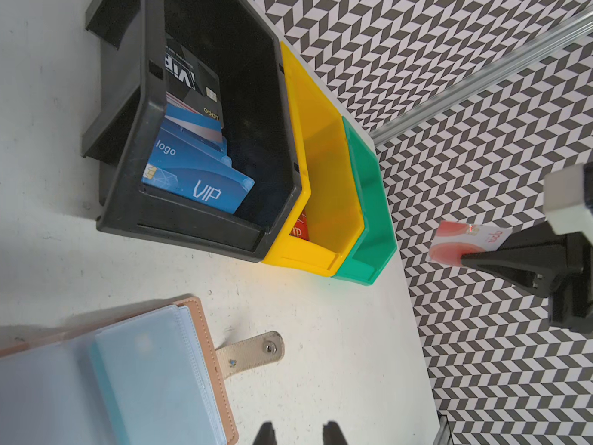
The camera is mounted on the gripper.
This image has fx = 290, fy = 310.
To move the black bin near (188, 225) closer to the middle of the picture, which way would it have to go, right or left?
Answer:
right
Suppose the image is mirrored across its horizontal midline. Is the tan card holder near (51, 404) then right or left of centre?
Answer:
left
